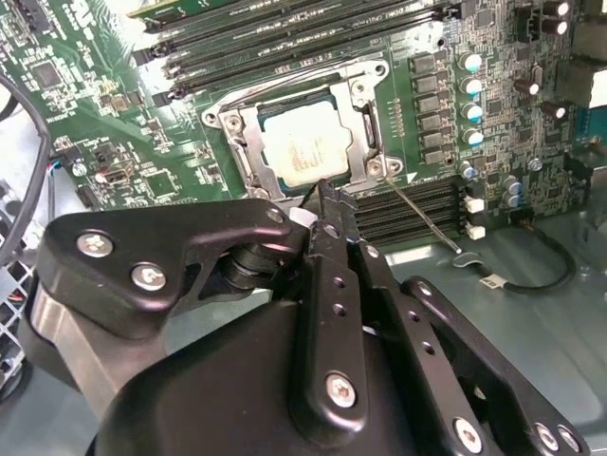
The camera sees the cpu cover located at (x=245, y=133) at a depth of 20 centimeters.
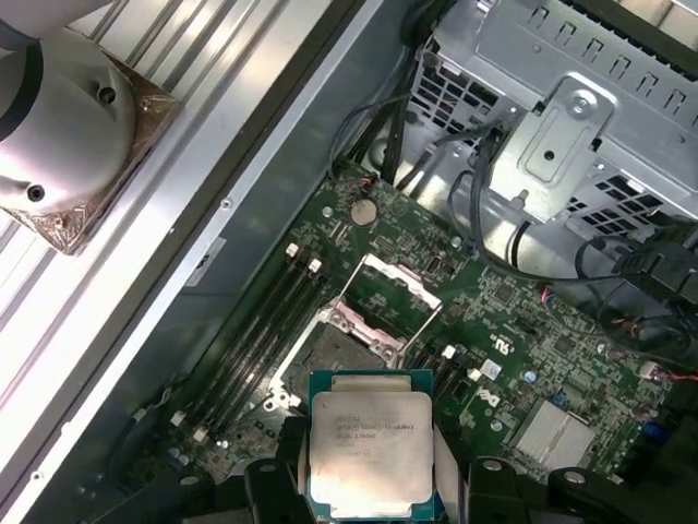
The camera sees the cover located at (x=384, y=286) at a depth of 33 centimeters.
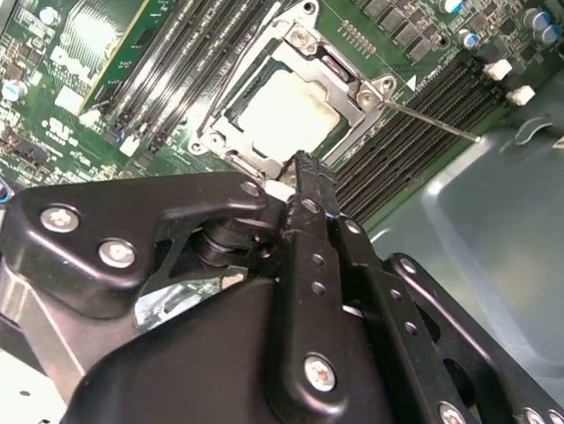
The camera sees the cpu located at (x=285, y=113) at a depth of 21 centimeters.
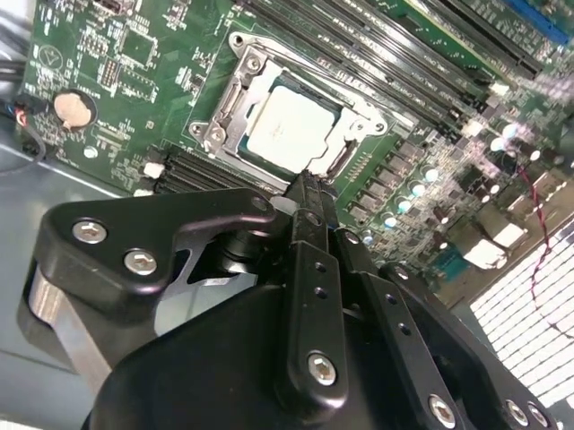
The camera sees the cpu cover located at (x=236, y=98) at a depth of 20 centimeters.
